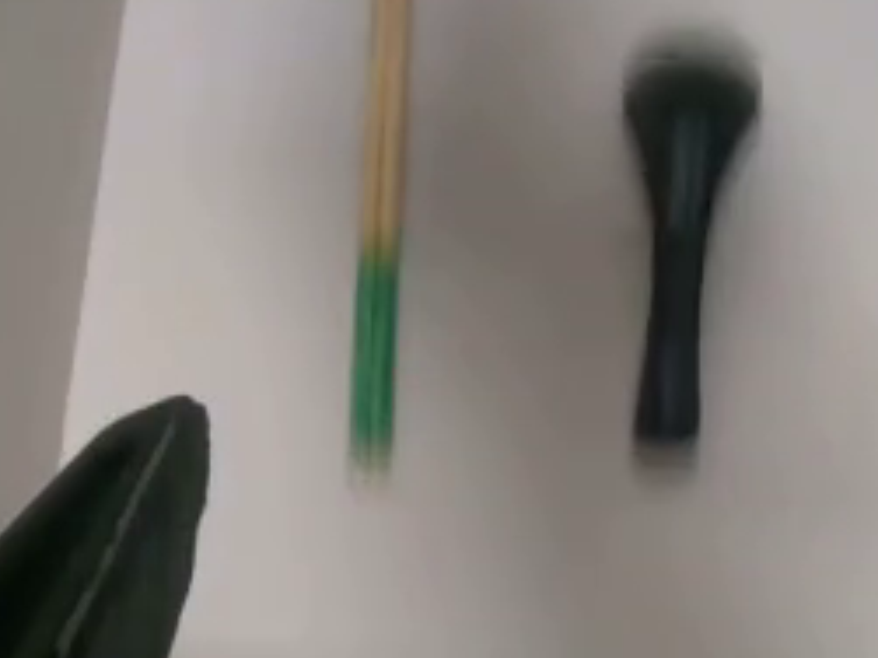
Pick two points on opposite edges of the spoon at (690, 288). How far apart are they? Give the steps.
Real size ≈ 14.3 cm
Opposite edges: (690, 43), (690, 442)
Size in pixels = 442 - 43 = 399 px
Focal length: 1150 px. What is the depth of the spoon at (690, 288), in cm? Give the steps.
Distance = focal length × real size / size in pixels = 1150 × 14.3 / 399 = 41.2 cm
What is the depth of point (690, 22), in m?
0.41
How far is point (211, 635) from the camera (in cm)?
39.2
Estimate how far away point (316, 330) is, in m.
0.40
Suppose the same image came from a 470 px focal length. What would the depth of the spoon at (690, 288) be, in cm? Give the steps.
Distance = focal length × real size / size in pixels = 470 × 14.3 / 399 = 16.8 cm
